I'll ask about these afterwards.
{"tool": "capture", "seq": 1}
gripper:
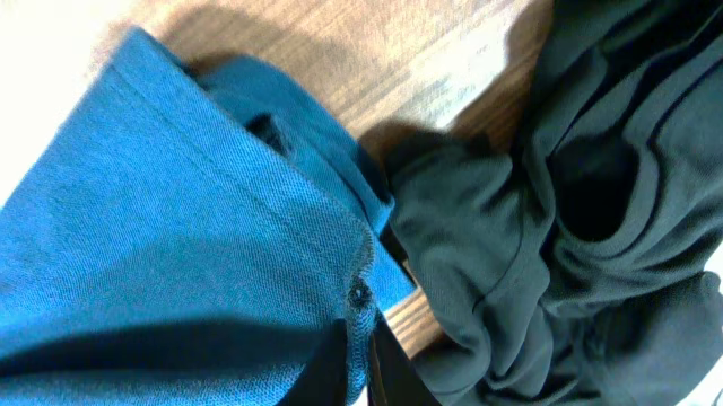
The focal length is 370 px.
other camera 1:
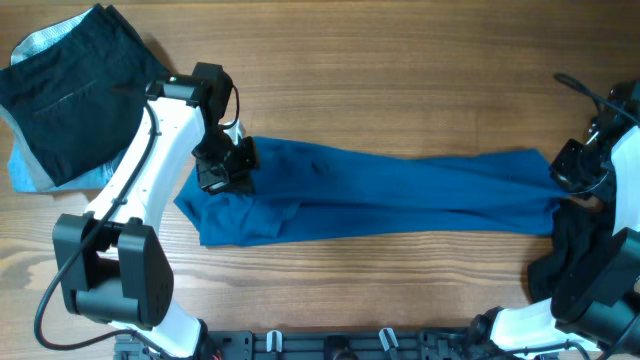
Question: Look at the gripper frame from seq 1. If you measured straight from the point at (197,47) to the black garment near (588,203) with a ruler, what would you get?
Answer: Roughly 20.3 cm in a straight line.

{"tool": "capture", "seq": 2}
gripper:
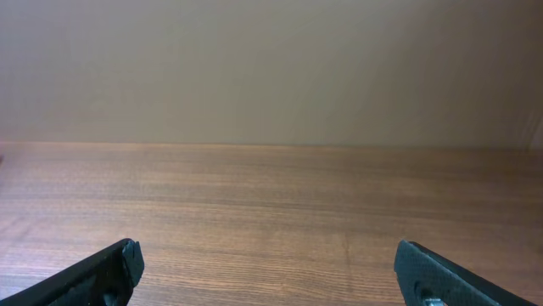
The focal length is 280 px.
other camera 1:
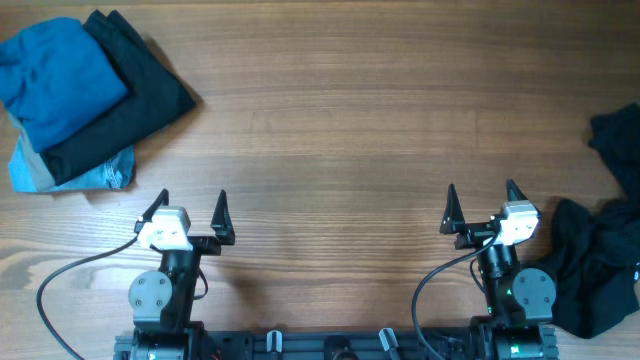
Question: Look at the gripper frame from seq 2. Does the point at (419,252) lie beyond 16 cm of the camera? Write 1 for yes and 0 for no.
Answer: 0

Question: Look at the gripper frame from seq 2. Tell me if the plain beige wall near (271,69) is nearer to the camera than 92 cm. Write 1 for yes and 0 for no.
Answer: 1

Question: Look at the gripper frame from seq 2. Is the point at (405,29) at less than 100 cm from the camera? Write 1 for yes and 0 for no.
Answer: 1

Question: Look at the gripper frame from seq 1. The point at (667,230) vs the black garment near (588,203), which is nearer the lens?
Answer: the point at (667,230)

